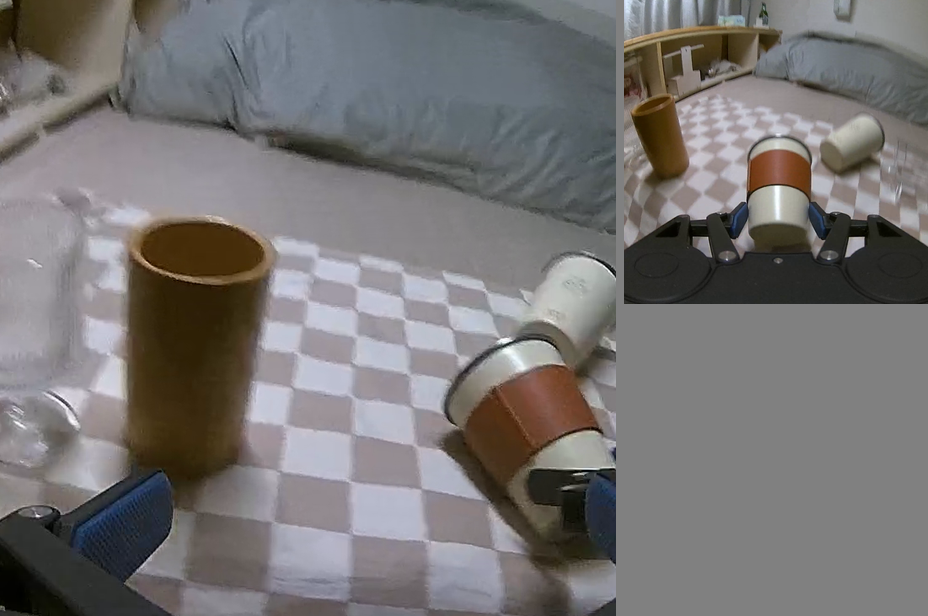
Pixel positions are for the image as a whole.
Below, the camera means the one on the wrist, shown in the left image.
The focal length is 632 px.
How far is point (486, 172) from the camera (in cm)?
111.7
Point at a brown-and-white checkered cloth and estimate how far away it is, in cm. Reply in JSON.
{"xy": [346, 520], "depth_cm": 31.9}
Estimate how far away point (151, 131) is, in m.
0.97
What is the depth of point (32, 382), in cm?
27.3
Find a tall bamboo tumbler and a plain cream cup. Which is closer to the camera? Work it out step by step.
Tall bamboo tumbler: at (197, 353), depth ~ 27.7 cm
Plain cream cup: at (575, 302), depth ~ 47.9 cm
Compare the depths: 27.7 < 47.9
Answer: tall bamboo tumbler
